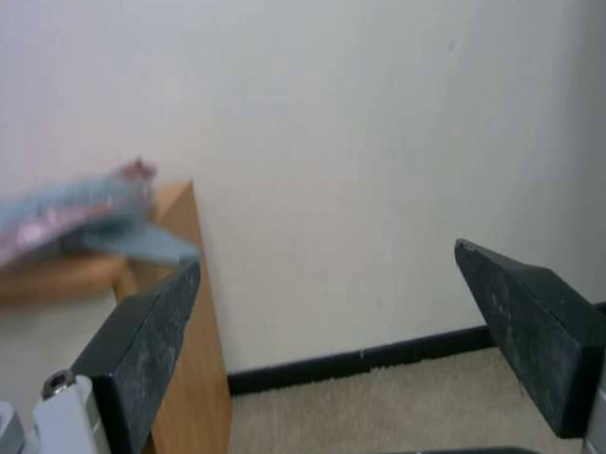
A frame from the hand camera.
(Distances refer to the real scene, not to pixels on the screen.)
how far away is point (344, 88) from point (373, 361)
About 56.3 cm

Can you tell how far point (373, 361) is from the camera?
About 89.2 cm

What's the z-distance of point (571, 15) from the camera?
About 72.3 cm

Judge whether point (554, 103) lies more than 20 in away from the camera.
Yes

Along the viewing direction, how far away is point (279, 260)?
About 79.9 cm

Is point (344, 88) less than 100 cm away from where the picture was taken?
Yes

